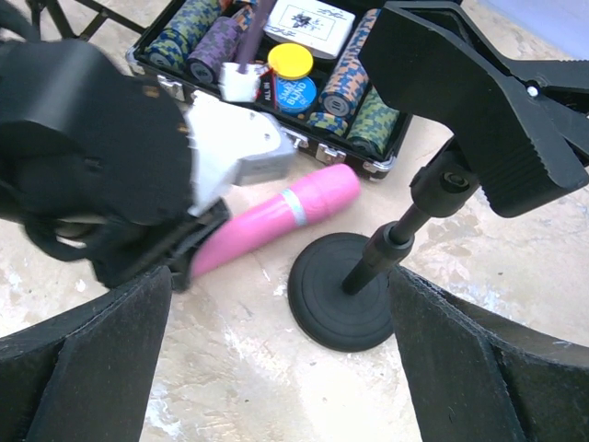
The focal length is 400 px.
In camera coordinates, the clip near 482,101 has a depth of 124 mm.
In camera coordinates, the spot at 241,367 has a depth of 340 mm.
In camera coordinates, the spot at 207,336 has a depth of 347 mm.
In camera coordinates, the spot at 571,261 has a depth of 408 mm.
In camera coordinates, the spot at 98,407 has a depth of 88 mm.
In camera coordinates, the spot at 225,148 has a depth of 231 mm.
